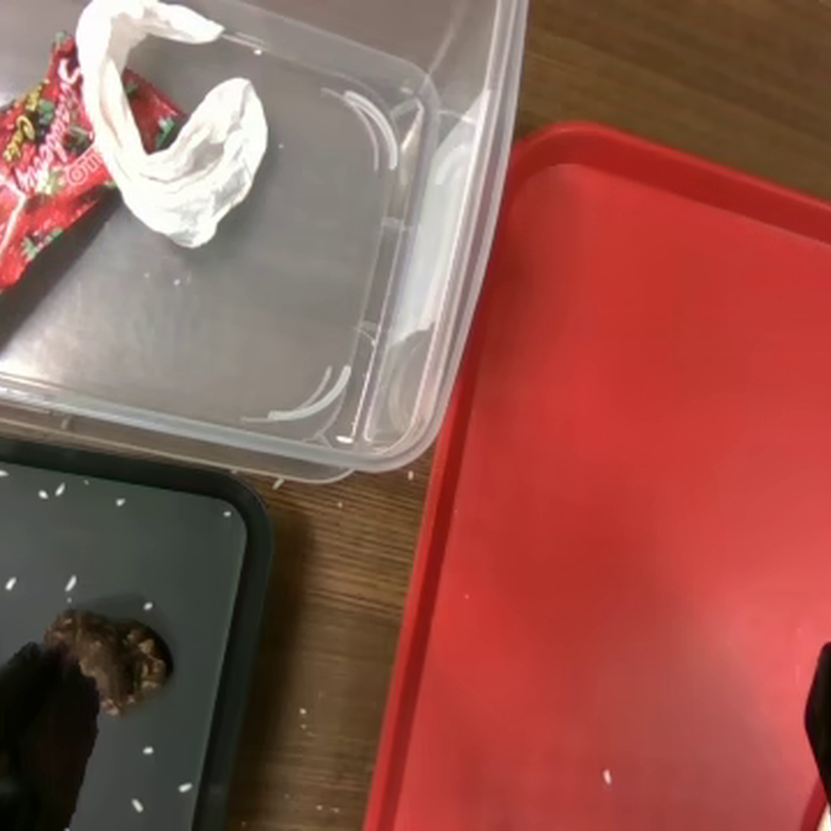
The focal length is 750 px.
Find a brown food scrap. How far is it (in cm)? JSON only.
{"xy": [118, 649], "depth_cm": 26.6}
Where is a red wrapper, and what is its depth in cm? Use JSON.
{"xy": [21, 181], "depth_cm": 27.2}
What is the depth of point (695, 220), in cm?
36.2
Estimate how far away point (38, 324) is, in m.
0.283
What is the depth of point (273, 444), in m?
0.225
